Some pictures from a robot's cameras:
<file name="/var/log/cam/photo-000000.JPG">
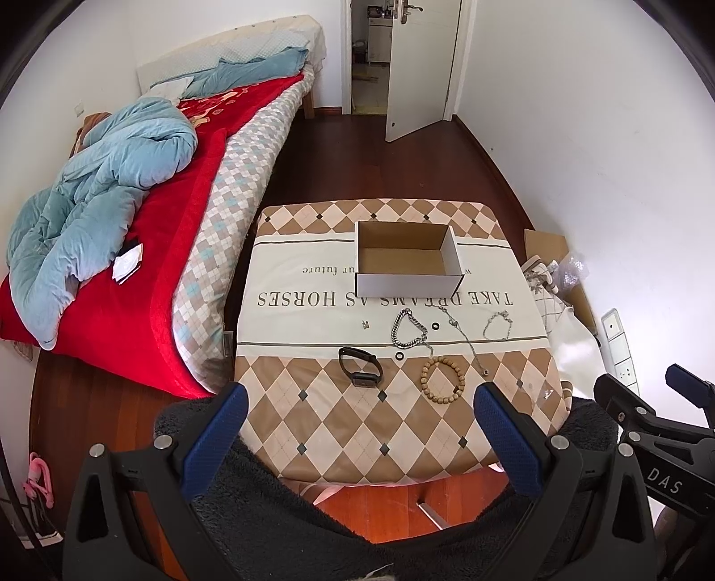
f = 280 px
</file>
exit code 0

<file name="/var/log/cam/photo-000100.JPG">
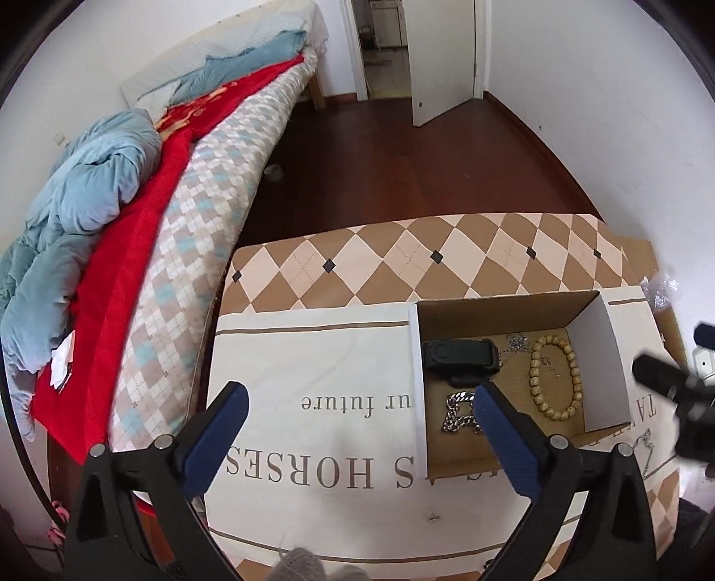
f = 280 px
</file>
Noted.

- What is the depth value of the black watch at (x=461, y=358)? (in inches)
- 7.3 inches
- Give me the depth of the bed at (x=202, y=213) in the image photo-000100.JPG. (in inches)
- 15.6 inches
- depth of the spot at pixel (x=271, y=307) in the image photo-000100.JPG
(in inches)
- 11.6 inches
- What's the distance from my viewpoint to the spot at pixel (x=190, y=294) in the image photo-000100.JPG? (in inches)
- 13.1 inches
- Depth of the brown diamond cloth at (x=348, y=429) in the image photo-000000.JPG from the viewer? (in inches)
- 14.7 inches
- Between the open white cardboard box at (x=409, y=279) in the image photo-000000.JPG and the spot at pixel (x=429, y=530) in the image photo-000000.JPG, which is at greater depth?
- The spot at pixel (x=429, y=530) in the image photo-000000.JPG
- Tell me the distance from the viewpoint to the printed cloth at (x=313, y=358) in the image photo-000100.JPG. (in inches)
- 10.2 inches
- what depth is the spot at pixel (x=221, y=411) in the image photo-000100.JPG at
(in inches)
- 3.3 inches
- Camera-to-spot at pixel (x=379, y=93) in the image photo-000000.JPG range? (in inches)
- 89.3 inches
